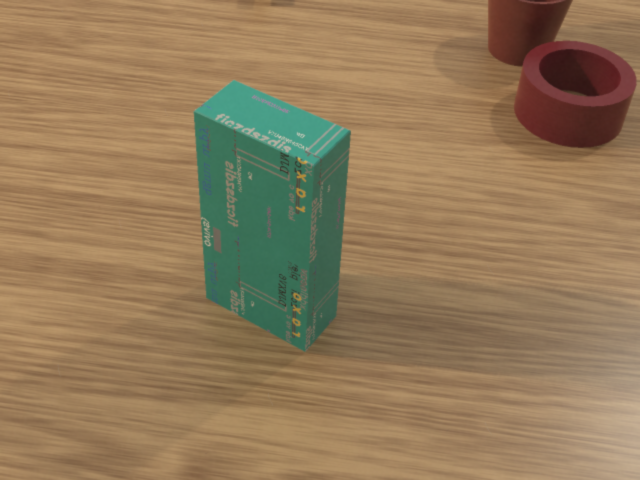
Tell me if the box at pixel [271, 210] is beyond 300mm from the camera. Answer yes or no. yes
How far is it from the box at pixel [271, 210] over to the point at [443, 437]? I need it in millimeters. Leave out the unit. 197
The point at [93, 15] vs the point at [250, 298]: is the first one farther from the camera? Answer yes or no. yes
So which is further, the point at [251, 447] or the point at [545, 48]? point at [545, 48]
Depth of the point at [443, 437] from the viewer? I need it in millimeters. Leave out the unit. 655
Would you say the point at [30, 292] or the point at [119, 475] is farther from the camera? point at [30, 292]
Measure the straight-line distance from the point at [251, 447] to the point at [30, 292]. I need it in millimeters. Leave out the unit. 222
